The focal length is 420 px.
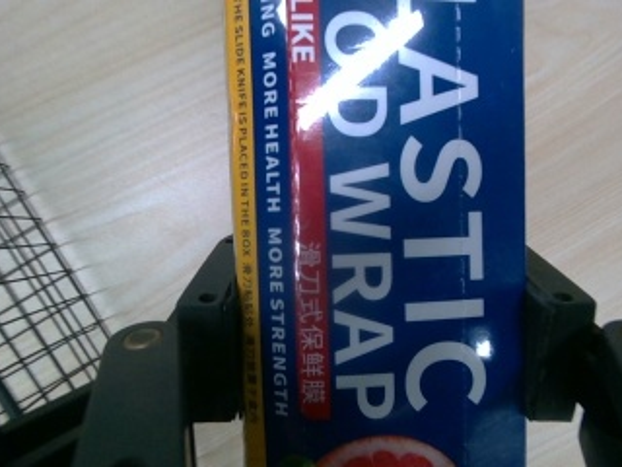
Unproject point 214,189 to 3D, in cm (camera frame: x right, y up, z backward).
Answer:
(-4.4, 2.0, -19.8)

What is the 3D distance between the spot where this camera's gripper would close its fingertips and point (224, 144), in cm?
11.1

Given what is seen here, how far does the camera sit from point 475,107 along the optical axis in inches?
2.48

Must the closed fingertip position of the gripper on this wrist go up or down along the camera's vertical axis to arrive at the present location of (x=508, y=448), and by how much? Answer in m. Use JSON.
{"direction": "down", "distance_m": 0.029}

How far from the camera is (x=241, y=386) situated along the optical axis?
0.073 metres

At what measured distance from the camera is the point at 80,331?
195 mm

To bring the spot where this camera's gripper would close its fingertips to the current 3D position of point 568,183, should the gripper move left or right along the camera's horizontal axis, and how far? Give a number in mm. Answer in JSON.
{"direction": "right", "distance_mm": 118}

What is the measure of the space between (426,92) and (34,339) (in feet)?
0.671

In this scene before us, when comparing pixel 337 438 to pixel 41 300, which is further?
pixel 41 300

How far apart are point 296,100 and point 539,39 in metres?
0.202

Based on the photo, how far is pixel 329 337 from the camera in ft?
0.211

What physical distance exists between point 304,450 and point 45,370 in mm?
175

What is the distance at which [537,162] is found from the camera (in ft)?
0.687

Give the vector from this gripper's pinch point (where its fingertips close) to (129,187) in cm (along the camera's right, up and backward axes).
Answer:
(-9.6, 2.8, -8.2)

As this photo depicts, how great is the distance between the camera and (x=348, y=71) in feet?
0.206

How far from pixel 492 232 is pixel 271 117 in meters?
0.038

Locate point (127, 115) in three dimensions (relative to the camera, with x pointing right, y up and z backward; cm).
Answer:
(-8.3, 5.3, -19.4)

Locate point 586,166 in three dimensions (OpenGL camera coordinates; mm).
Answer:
(142, 35, -211)

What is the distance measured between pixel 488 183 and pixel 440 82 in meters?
0.017

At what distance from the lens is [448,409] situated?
0.066 meters

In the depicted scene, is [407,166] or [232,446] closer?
[407,166]

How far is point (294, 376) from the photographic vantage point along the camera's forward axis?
0.217ft

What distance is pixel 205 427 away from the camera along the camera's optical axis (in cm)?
19.9

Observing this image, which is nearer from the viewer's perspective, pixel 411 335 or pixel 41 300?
pixel 411 335
